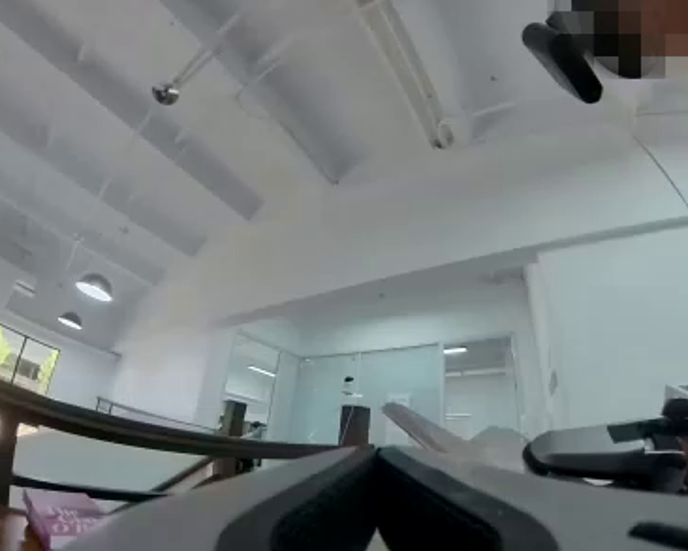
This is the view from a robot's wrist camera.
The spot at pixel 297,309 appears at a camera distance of 2.8 metres.
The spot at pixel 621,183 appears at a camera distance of 1.4 metres.
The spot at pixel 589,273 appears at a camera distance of 1.4 metres.
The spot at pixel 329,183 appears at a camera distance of 3.1 metres.
